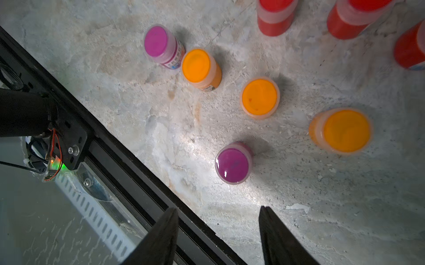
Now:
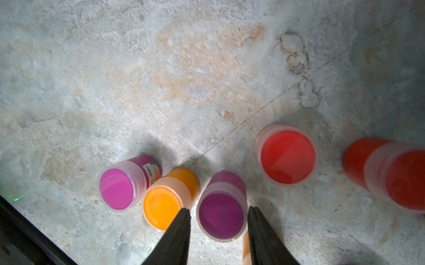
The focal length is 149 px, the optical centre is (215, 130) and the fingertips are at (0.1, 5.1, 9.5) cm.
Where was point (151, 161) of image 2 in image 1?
[179, 45]
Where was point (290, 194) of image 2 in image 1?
[284, 57]
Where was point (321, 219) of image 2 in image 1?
[309, 74]
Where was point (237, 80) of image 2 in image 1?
out of view
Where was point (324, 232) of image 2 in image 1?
[310, 85]
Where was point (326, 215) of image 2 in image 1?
[312, 70]
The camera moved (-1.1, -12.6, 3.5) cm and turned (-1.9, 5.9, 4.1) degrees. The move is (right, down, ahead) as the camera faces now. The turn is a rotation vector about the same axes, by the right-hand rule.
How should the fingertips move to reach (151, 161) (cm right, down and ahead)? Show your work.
In image 1: (179, 45)
Lens distortion: small
Without the rotation = (179, 45) rotated by (1.9, -5.9, -4.1) degrees = (155, 39)
Disparity in y = 39 - 161 = -122 px
Pixels from centre = 39 - 130 = -91 px
Depth = (focal length * move down - pixels from centre * move ahead) / disparity = (149 * (-12.6) - (-91) * 3.5) / (-122) = (-1877.4 - (-318.5)) / (-122) = -1558.9 / (-122) = 12.8 cm
Right of the camera ~ -5.5 cm
Down from the camera ~ 2.5 cm
From the fingertips = (right, down, depth) - fingertips = (-5.5, 2.5, 12.8) - (0.1, 5.1, 9.5) = (-5.6, -2.6, 3.3) cm
Would closing now pinch that exact spot? no
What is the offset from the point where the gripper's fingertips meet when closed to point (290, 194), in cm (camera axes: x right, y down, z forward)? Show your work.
In image 1: (284, 57)
Lens distortion: small
Without the rotation = (284, 57) rotated by (1.9, -5.9, -4.1) degrees = (262, 50)
Disparity in y = 50 - 194 = -144 px
Pixels from centre = 50 - 130 = -80 px
Depth = (focal length * move down - pixels from centre * move ahead) / disparity = (149 * (-12.6) - (-80) * 3.5) / (-144) = (-1877.4 - (-280)) / (-144) = -1597.4 / (-144) = 11.1 cm
Right of the camera ~ 5.6 cm
Down from the camera ~ 4.4 cm
From the fingertips = (right, down, depth) - fingertips = (5.6, 4.4, 11.1) - (0.1, 5.1, 9.5) = (5.5, -0.7, 1.6) cm
Would closing now pinch that exact spot? no
